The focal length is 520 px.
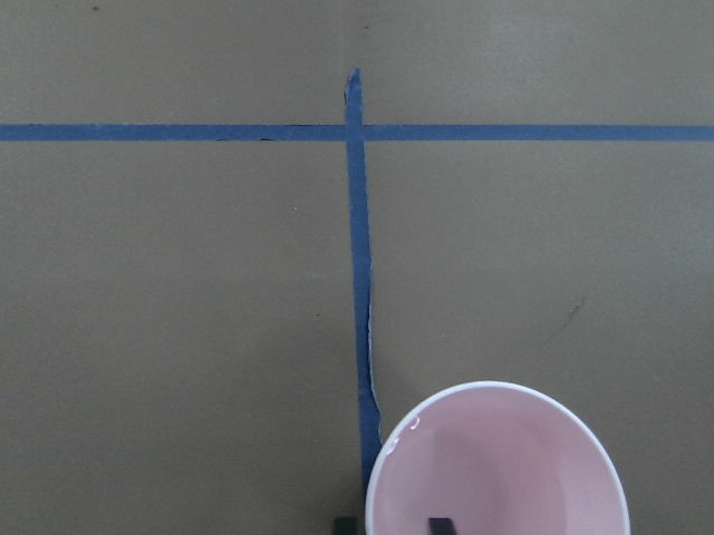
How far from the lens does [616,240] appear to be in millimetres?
270

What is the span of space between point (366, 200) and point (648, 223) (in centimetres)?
15.0

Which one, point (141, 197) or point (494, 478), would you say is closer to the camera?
point (494, 478)

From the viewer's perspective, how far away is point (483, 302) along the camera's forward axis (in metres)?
0.254

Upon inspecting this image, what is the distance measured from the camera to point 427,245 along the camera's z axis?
26.1 centimetres

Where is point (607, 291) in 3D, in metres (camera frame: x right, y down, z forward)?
(0.126, 0.011, 0.261)

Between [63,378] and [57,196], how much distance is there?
0.089 meters

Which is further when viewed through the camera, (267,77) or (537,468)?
(267,77)

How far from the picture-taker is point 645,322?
0.258 m

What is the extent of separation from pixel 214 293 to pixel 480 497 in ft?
0.493

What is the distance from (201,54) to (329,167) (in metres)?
0.098

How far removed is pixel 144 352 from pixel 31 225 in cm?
8.5

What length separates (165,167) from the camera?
263mm

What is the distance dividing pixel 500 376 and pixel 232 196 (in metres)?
0.157

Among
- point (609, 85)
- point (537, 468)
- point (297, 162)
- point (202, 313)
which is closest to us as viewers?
point (537, 468)

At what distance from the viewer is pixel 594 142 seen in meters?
0.288

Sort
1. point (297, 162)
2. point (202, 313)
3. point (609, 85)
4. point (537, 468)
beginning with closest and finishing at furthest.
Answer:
point (537, 468) → point (202, 313) → point (297, 162) → point (609, 85)

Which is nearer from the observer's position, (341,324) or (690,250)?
(341,324)

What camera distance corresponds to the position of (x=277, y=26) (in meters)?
0.295

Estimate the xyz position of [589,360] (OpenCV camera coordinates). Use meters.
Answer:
(0.112, 0.043, 0.250)

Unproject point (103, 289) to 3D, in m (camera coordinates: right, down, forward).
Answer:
(-0.119, 0.009, 0.242)

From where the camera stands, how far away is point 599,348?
25.2 centimetres

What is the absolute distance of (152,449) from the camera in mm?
223
